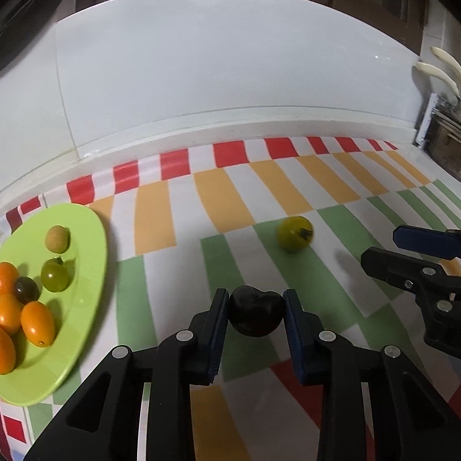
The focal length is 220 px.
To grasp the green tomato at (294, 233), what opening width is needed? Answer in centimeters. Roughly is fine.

3 cm.

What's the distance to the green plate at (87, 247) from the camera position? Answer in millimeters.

150 mm.

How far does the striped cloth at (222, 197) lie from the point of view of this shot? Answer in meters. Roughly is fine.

0.22 m.

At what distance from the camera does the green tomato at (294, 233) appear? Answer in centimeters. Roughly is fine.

16 cm.

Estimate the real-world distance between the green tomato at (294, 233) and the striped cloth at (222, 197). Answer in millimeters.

94 mm.

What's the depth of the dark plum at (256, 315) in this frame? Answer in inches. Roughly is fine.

4 in.

